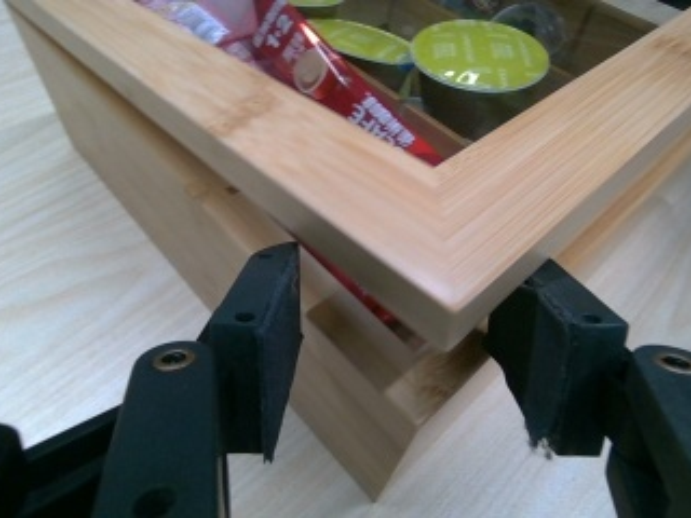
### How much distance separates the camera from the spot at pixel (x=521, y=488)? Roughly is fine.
16 centimeters

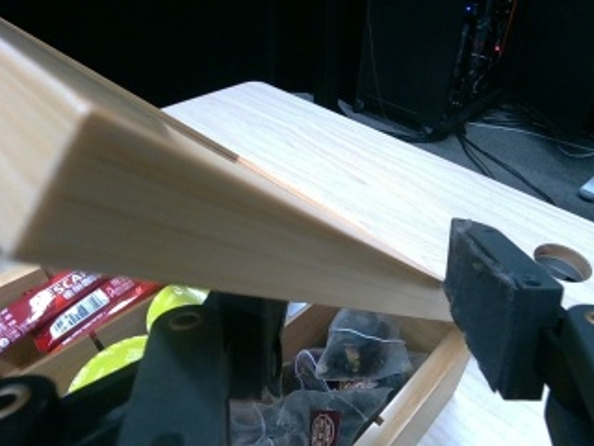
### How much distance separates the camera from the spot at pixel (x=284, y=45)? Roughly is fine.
171 centimeters

